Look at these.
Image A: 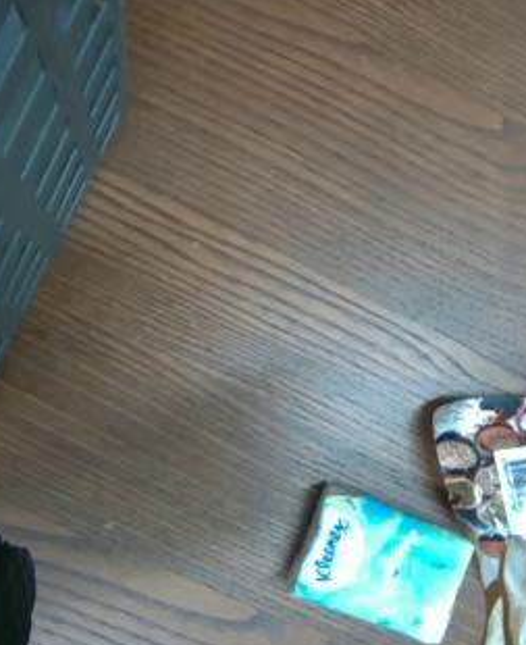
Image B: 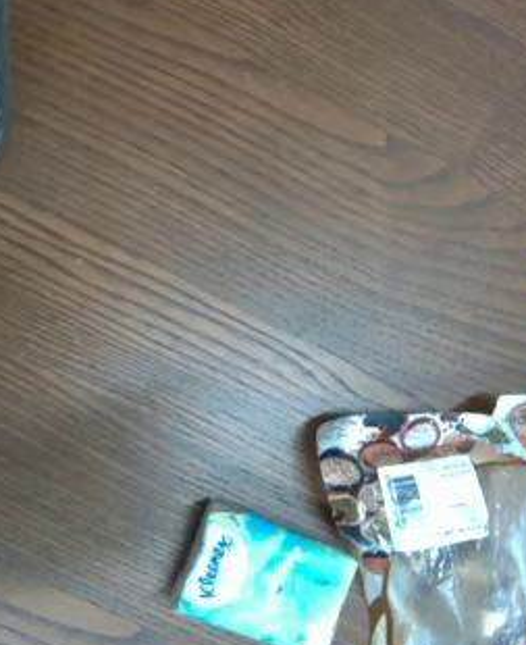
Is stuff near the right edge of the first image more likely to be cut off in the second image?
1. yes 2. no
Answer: 2
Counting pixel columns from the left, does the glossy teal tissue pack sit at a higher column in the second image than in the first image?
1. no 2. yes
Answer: 1
